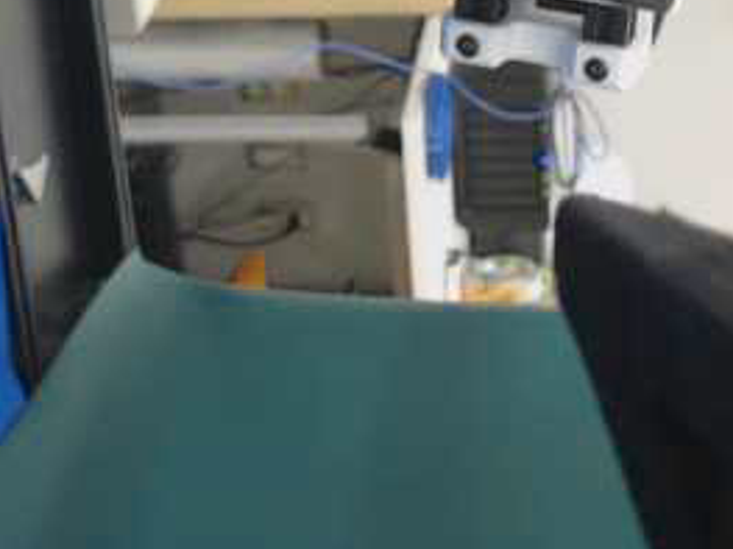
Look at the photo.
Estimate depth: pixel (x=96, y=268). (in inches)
38.7 inches
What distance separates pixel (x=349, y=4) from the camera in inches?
96.8 inches
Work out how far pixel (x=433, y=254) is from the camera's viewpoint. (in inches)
97.4 inches
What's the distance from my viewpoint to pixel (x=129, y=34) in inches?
46.8 inches
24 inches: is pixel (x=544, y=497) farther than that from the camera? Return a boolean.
true
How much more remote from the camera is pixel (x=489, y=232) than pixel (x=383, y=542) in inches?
67.4 inches
